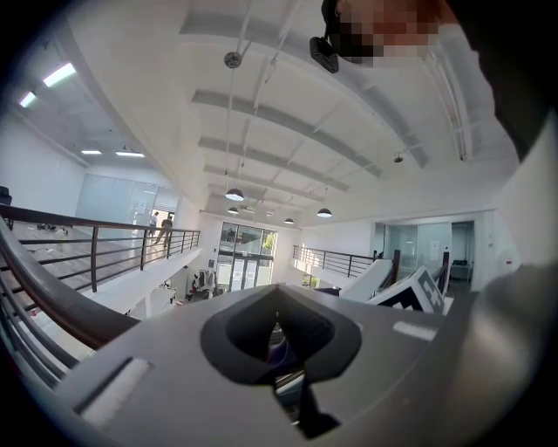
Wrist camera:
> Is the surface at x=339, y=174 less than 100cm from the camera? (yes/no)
No.
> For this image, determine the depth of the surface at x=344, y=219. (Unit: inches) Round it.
144in.
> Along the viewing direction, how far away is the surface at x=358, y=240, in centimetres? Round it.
335cm.
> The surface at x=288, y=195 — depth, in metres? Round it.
4.78m.
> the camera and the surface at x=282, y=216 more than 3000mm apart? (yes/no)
Yes.
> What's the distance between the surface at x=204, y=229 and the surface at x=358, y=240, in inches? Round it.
213in.
